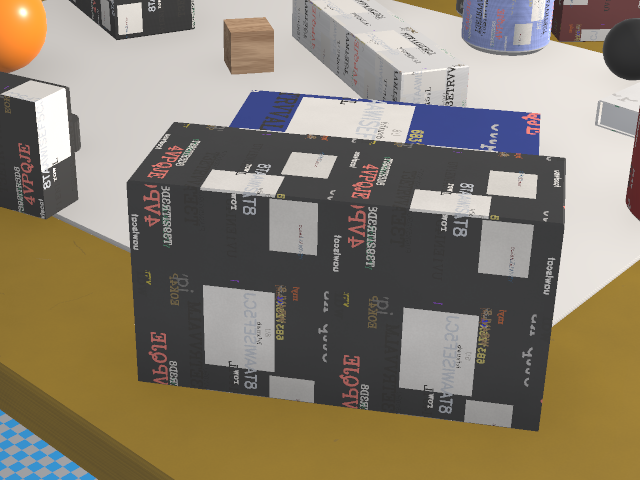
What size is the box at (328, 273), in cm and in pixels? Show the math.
Physical size: about 16.8 cm
Endpoints: (131, 255), (555, 294)
Size in the image = sqrt((555 - 131)^2 + (294 - 255)^2) = 426 px
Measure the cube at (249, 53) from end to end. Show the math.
Physical size: about 4.0 cm
Endpoints: (248, 18), (250, 73)
Size in the image = sqrt((250 - 248)^2 + (73 - 18)^2) = 55 px
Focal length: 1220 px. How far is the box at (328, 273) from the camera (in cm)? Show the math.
Distance = focal length * physical size / size in the image = 1220 * 16.8 / 426 = 48.1 cm
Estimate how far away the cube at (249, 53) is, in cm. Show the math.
Distance = focal length * physical size / size in the image = 1220 * 4.0 / 55 = 88.7 cm
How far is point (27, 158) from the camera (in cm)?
63.2
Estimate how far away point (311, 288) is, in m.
0.481
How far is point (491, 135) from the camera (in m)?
0.703
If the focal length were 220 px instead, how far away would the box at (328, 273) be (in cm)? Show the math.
Distance = focal length * physical size / size in the image = 220 * 16.8 / 426 = 8.7 cm
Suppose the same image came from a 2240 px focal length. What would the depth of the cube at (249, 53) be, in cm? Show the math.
Distance = focal length * physical size / size in the image = 2240 * 4.0 / 55 = 162.9 cm
